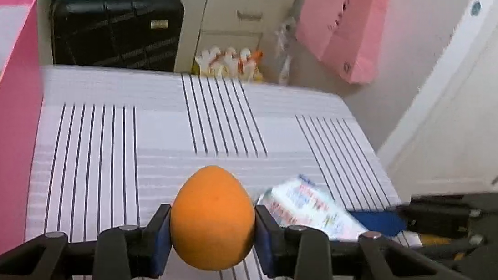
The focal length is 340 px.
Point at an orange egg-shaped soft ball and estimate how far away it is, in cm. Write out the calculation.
Position in the image: (211, 213)
Opposite edges: (170, 218), (254, 218)
Span in pixels = 254 - 170 = 84 px
Real span ≈ 3.4 cm
Depth = focal length × real span / span in pixels = 340 × 3.4 / 84 = 13.8 cm
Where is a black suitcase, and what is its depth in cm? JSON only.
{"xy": [123, 30], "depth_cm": 82.3}
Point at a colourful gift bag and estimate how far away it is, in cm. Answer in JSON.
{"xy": [341, 23], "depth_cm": 85.3}
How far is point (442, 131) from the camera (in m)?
0.81
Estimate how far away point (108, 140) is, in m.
0.29
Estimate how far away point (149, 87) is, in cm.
36.1
